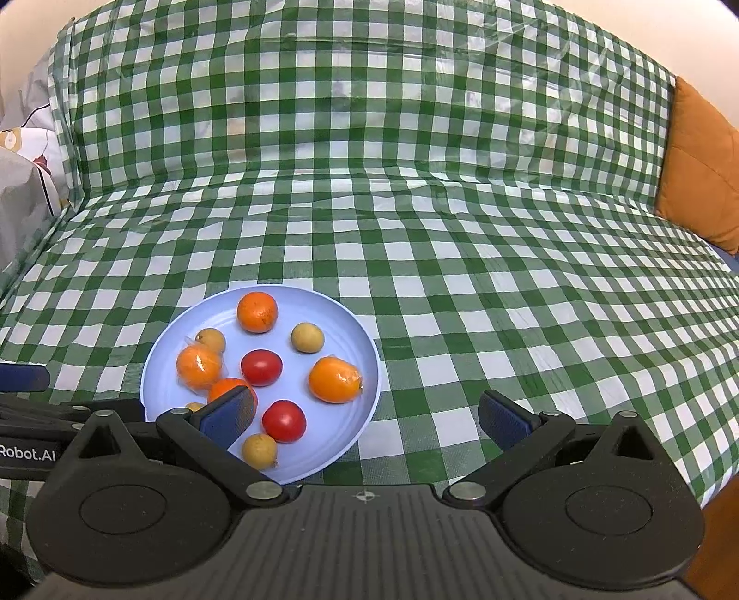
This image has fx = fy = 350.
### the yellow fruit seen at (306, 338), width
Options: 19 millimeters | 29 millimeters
29 millimeters

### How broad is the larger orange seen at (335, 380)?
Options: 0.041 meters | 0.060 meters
0.041 meters

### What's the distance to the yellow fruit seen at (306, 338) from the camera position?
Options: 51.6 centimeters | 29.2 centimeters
29.2 centimeters

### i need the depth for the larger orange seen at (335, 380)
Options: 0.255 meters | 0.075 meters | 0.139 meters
0.255 meters

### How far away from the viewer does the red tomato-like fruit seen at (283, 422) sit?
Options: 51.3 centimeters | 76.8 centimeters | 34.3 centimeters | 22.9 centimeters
22.9 centimeters

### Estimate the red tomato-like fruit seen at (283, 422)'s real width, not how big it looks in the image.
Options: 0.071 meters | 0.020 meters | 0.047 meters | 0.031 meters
0.031 meters

